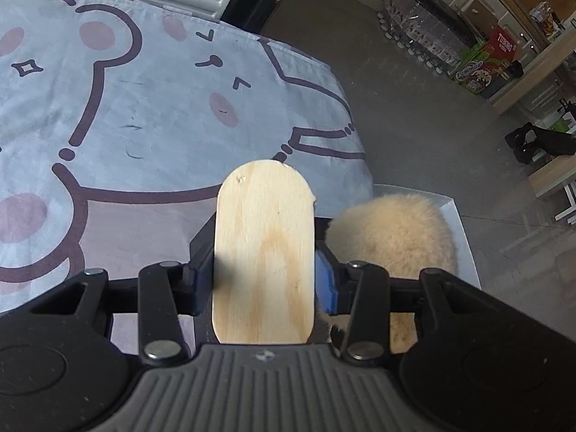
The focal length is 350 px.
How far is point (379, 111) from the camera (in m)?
0.900
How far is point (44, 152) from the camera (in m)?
0.253
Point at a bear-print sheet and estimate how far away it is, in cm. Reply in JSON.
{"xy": [71, 129], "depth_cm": 27.6}
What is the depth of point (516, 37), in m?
1.472
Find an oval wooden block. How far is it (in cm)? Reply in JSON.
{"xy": [263, 239], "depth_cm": 14.0}
